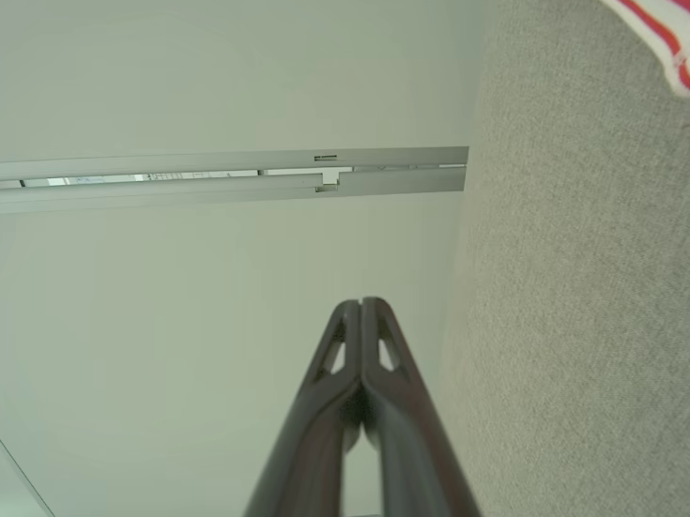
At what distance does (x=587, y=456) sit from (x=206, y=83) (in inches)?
23.37

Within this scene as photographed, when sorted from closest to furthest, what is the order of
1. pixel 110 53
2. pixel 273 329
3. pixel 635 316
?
pixel 635 316
pixel 110 53
pixel 273 329

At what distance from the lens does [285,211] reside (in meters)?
0.709

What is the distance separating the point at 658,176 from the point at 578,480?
0.161m

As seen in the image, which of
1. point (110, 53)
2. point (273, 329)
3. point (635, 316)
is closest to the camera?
point (635, 316)

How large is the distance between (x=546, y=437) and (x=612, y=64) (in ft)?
0.681

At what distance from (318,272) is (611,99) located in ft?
1.919

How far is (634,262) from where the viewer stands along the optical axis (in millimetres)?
193

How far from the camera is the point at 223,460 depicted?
96.2 centimetres

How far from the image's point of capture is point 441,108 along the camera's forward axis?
2.162 feet

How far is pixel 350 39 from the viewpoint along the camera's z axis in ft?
1.987

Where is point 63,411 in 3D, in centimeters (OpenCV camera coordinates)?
(-54.2, 29.5, 86.8)

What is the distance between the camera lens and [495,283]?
355mm

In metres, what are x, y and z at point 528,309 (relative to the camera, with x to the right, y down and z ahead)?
(0.116, 0.032, 0.293)

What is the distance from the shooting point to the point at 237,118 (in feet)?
2.104

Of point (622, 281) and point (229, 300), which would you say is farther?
point (229, 300)

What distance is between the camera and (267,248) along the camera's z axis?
73.4 centimetres

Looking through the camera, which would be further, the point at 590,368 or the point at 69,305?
the point at 69,305

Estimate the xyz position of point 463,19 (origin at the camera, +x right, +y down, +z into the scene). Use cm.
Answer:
(15.3, -30.9, 60.2)

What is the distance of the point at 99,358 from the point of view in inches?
32.00

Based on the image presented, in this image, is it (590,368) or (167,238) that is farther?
(167,238)

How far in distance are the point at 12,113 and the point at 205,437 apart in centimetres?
66.0

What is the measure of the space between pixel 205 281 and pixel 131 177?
194 millimetres
